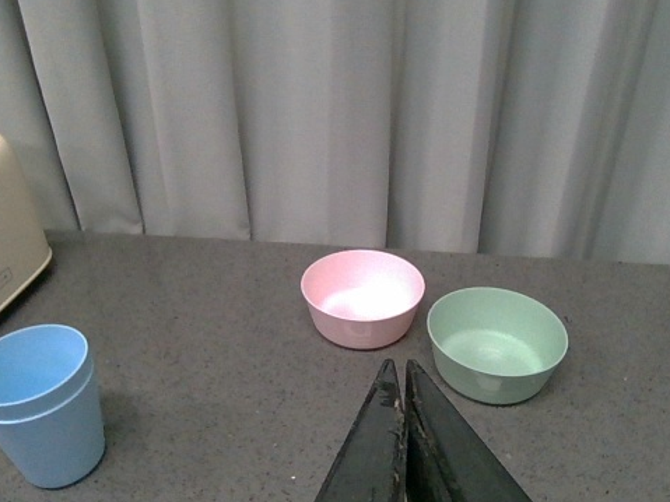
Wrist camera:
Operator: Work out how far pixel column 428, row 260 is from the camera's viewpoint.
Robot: 66.7 centimeters
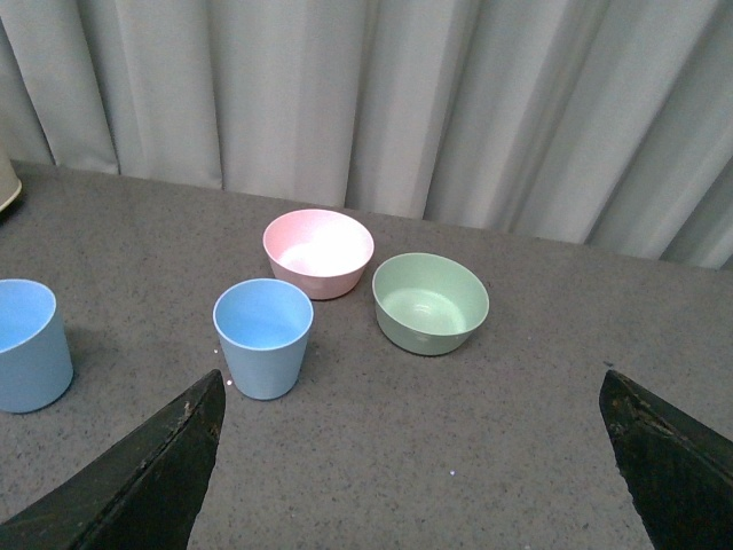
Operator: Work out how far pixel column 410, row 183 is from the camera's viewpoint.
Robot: 61.3 centimeters
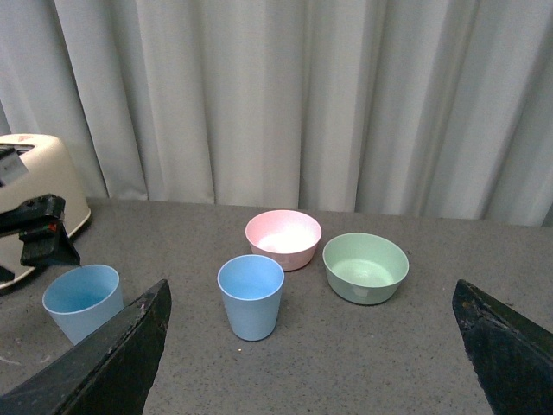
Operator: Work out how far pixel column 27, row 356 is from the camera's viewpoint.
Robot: 40.0 centimeters
